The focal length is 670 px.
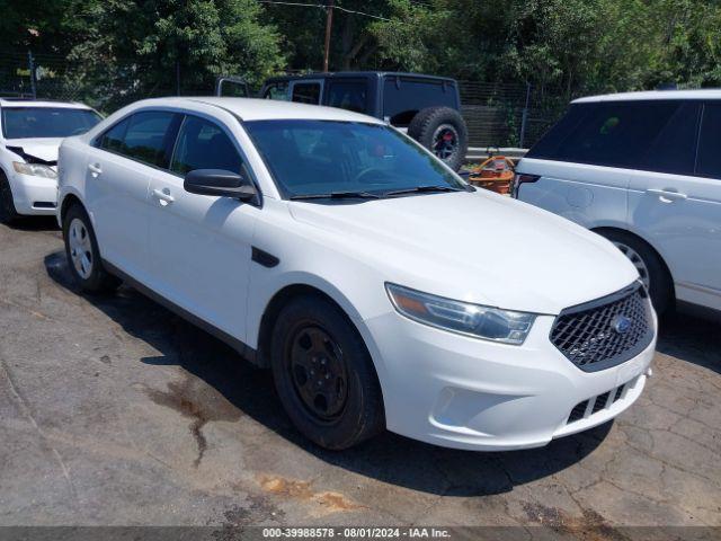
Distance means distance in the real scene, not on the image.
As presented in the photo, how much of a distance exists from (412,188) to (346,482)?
183cm

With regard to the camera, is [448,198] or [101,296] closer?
[448,198]

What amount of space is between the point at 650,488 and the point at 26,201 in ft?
22.3

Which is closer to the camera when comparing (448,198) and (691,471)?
(691,471)

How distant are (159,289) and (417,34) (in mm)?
19606

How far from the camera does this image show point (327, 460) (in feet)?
10.5

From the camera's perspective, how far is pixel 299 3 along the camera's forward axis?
33.7 meters

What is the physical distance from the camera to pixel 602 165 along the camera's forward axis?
514 centimetres

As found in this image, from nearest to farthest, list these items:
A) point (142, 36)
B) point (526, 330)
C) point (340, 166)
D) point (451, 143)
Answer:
point (526, 330), point (340, 166), point (451, 143), point (142, 36)

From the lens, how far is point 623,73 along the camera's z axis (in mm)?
20031

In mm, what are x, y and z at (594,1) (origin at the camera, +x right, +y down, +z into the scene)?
(6556, -7536, 18672)

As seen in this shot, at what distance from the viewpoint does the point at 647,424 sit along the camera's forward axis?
3787 millimetres

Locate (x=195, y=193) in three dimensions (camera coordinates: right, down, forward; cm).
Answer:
(-89, -42, 360)

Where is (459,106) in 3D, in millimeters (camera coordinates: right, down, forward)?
(1426, -2372, 9633)

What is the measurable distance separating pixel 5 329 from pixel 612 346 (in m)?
3.95

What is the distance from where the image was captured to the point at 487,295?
2803 mm

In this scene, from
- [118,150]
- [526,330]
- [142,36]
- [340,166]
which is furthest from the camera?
[142,36]

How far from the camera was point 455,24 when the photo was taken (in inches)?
805

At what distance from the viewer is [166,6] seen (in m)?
19.9

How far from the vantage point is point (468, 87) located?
18.8 meters

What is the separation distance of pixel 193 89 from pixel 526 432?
19788 millimetres

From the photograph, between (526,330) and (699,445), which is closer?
(526,330)

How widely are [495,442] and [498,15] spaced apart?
1869 centimetres
